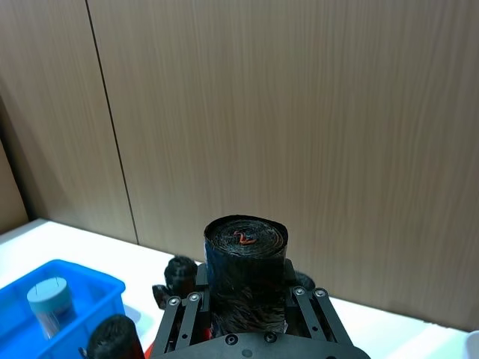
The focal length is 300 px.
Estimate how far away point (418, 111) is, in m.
0.344
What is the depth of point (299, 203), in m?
0.456
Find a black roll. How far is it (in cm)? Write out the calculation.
Location: (245, 246)
Edges: (207, 275), (283, 275)
Size in the image = 283 − 207 = 76 px
Real size ≈ 3.6 cm
Distance from the camera = focal length × real size ÷ size in the image = 300 × 3.6 ÷ 76 = 14.2 cm
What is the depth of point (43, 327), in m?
0.416
